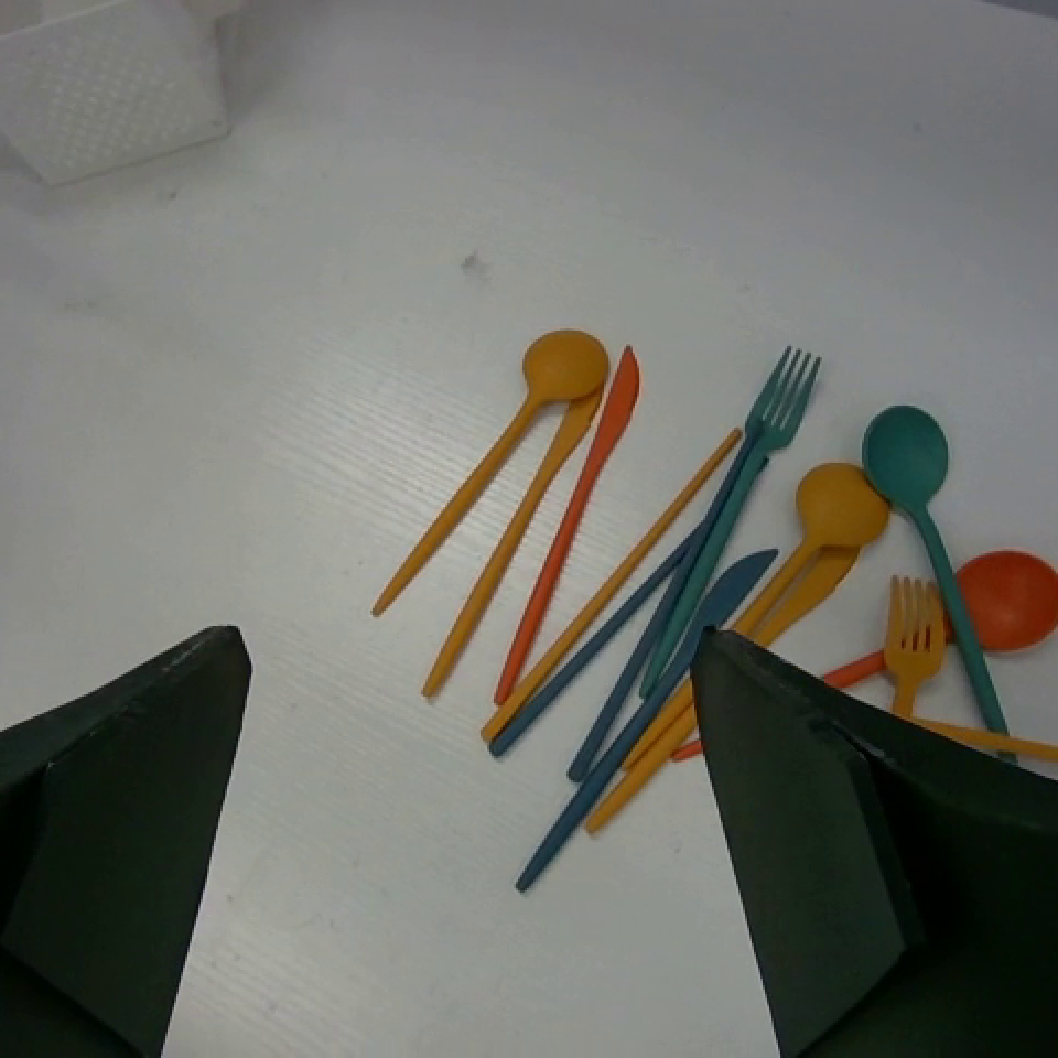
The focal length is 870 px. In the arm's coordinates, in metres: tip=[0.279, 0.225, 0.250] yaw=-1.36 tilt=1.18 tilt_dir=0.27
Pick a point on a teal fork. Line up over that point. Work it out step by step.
Teal fork: at (748, 463)
Where the gripper would land: (554, 752)
Offset right in the image ≈ 0.094 m
Offset up in the image ≈ 0.127 m
Image right, in the arm's axes = (cos(yaw), sin(yaw)) = (cos(-1.36), sin(-1.36)) = (0.209, -0.978)
Image up, in the arm's axes = (-sin(yaw), cos(yaw)) = (0.978, 0.209)
Move = offset right · image right + offset up · image up = 0.094 · (0.209, -0.978) + 0.127 · (0.978, 0.209) = (0.144, -0.065) m
New position = tip + move = (0.279, 0.225) + (0.144, -0.065) = (0.423, 0.160) m
Length of the move = √(0.144² + (-0.065)²) = 0.158 m
Already lined up (within 0.02 m)? 0.158 ≥ 0.02, so no
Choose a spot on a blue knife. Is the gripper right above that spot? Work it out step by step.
Blue knife: at (653, 704)
Where the gripper would land: (554, 752)
Offset right in the image ≈ 0.044 m
Offset up in the image ≈ 0.019 m
Image right, in the arm's axes = (cos(yaw), sin(yaw)) = (cos(-1.36), sin(-1.36)) = (0.209, -0.978)
Image up, in the arm's axes = (-sin(yaw), cos(yaw)) = (0.978, 0.209)
Move = offset right · image right + offset up · image up = 0.044 · (0.209, -0.978) + 0.019 · (0.978, 0.209) = (0.028, -0.039) m
New position = tip + move = (0.279, 0.225) + (0.028, -0.039) = (0.307, 0.186) m
Length of the move = √(0.028² + (-0.039)²) = 0.048 m
Lined up (within 0.02 m)? 0.048 ≥ 0.02, so no
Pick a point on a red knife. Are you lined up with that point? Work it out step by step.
Red knife: at (583, 497)
Where the gripper would land: (554, 752)
Offset right in the image ≈ 0.017 m
Offset up in the image ≈ 0.117 m
Image right, in the arm's axes = (cos(yaw), sin(yaw)) = (cos(-1.36), sin(-1.36)) = (0.209, -0.978)
Image up, in the arm's axes = (-sin(yaw), cos(yaw)) = (0.978, 0.209)
Move = offset right · image right + offset up · image up = 0.017 · (0.209, -0.978) + 0.117 · (0.978, 0.209) = (0.118, 0.008) m
New position = tip + move = (0.279, 0.225) + (0.118, 0.008) = (0.397, 0.233) m
Length of the move = √(0.118² + 0.008²) = 0.118 m
Lined up (within 0.02 m)? 0.118 ≥ 0.02, so no
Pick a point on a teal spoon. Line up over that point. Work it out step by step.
Teal spoon: at (913, 474)
Where the gripper would land: (554, 752)
Offset right in the image ≈ 0.164 m
Offset up in the image ≈ 0.117 m
Image right, in the arm's axes = (cos(yaw), sin(yaw)) = (cos(-1.36), sin(-1.36)) = (0.209, -0.978)
Image up, in the arm's axes = (-sin(yaw), cos(yaw)) = (0.978, 0.209)
Move = offset right · image right + offset up · image up = 0.164 · (0.209, -0.978) + 0.117 · (0.978, 0.209) = (0.149, -0.136) m
New position = tip + move = (0.279, 0.225) + (0.149, -0.136) = (0.428, 0.089) m
Length of the move = √(0.149² + (-0.136)²) = 0.202 m
Already lined up (within 0.02 m)? 0.202 ≥ 0.02, so no
